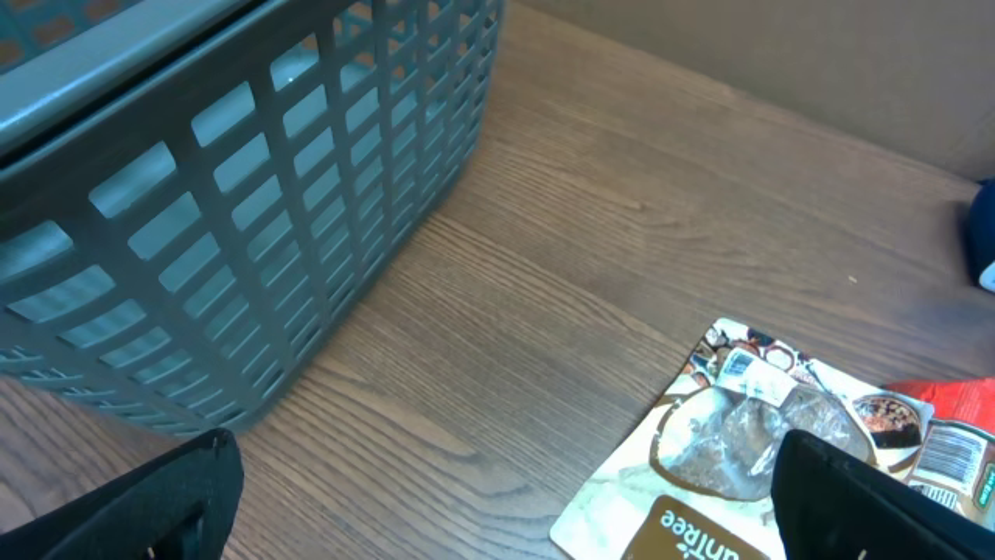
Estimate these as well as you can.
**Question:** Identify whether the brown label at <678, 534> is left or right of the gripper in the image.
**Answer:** Right.

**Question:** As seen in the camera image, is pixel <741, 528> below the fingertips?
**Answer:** Yes.

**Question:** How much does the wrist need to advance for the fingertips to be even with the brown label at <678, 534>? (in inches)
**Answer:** 5.1in.

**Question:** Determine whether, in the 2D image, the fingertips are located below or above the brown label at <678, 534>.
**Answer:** Above.

